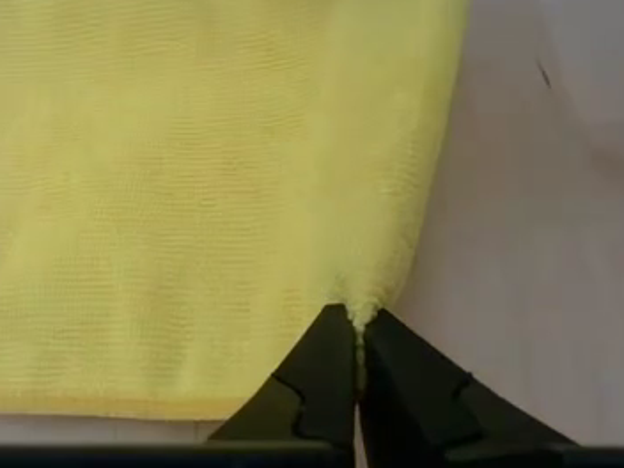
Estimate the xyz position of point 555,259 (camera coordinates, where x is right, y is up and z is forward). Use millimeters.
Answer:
(65, -7, 152)

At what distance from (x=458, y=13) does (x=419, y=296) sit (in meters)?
0.083

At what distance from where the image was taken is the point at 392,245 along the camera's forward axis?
5.35 inches

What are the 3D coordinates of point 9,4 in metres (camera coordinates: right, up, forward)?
(-0.112, 0.085, 0.212)

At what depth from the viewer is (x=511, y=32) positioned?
0.619ft

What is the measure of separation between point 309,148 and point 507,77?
0.223 ft

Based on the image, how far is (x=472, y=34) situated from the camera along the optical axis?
191mm

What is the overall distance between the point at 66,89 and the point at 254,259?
0.318ft

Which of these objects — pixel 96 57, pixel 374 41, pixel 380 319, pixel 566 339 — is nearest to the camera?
pixel 380 319

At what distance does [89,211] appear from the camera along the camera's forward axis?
0.176 meters

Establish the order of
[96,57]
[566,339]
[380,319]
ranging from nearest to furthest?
[380,319] < [566,339] < [96,57]

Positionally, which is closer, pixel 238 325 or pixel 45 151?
pixel 238 325

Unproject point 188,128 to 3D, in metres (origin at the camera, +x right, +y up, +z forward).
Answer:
(-0.039, 0.033, 0.182)

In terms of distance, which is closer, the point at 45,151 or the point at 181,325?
the point at 181,325

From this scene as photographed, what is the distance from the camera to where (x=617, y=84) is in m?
0.174

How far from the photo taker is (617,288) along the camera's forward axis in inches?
5.76

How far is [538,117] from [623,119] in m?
0.024

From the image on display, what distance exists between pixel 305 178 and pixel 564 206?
0.073 meters

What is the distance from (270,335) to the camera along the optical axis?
0.148 meters

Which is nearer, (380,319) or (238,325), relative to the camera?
(380,319)

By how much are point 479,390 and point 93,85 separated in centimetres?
17.2

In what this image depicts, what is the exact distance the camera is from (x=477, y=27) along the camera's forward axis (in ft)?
0.631

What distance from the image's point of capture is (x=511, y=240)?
15.7cm
